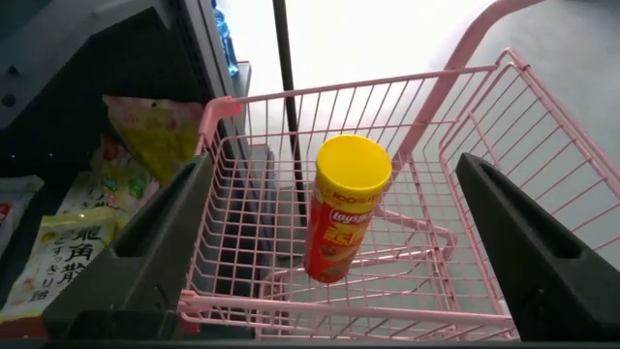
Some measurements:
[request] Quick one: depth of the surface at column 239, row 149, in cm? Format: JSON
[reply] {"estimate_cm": 61}
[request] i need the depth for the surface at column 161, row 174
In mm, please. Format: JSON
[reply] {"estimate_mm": 590}
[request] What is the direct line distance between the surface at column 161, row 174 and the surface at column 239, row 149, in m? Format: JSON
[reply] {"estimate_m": 0.15}
